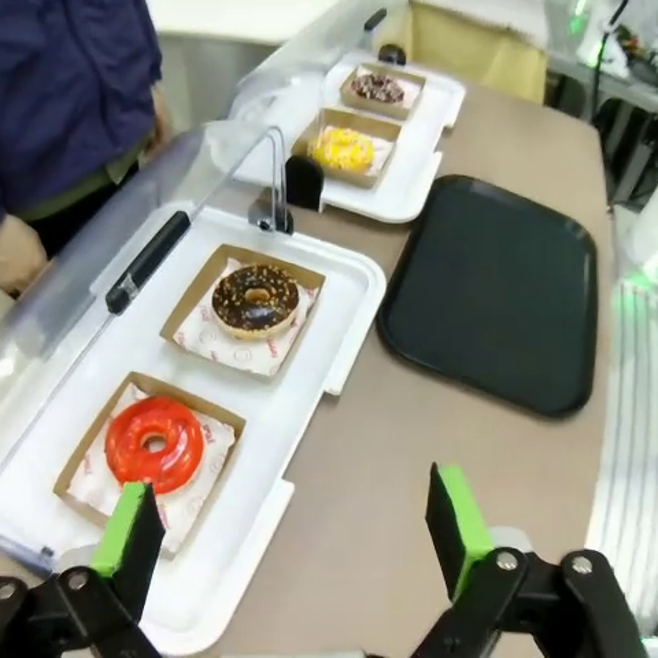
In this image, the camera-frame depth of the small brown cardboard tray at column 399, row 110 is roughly 0.737 m.
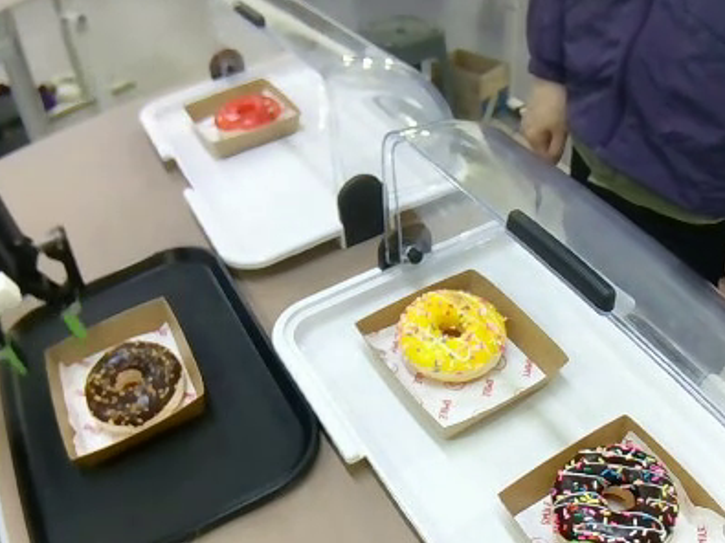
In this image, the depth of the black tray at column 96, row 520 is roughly 0.525 m.
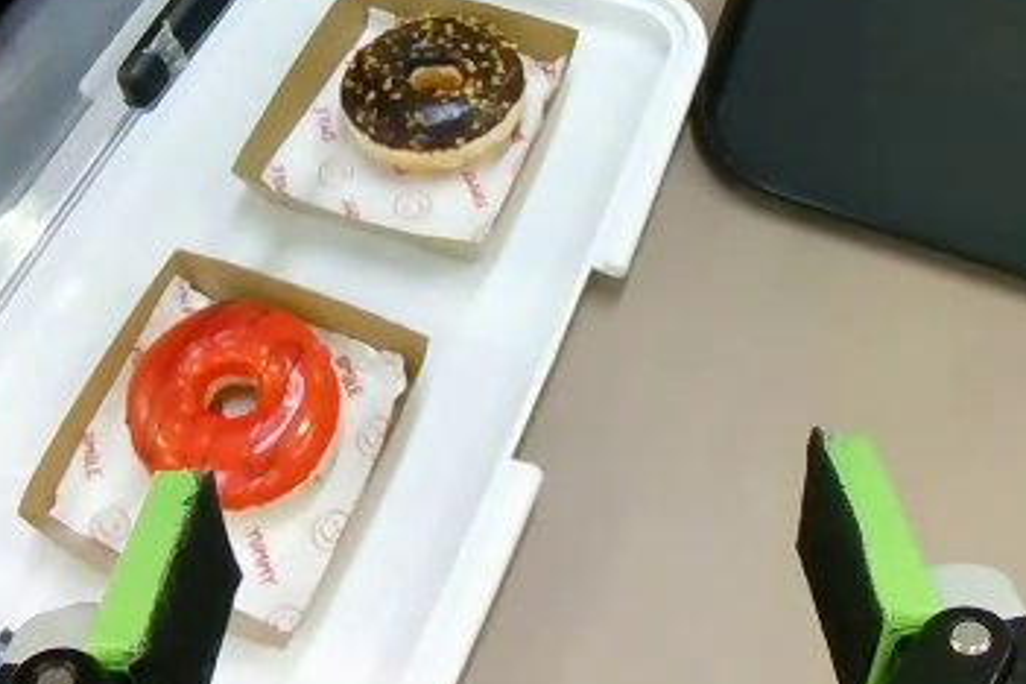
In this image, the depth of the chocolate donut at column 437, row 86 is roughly 0.532 m.
